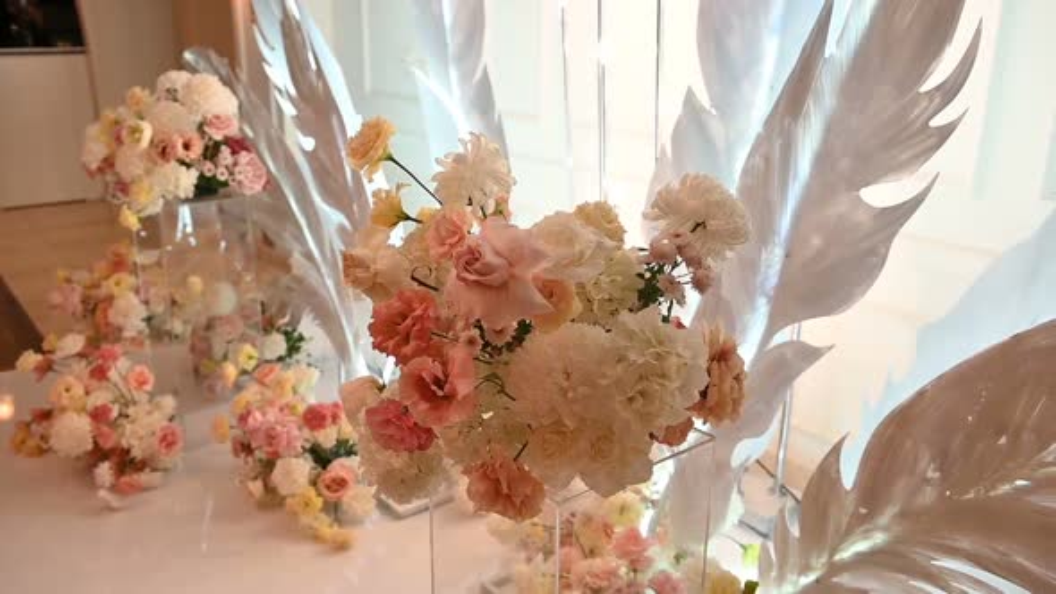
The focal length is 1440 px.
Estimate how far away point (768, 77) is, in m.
1.911
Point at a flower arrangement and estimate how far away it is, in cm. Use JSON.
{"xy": [534, 333], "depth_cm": 148.2}
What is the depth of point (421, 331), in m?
1.479
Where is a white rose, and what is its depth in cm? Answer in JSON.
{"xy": [571, 247], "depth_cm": 144.9}
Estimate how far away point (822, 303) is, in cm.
180.4
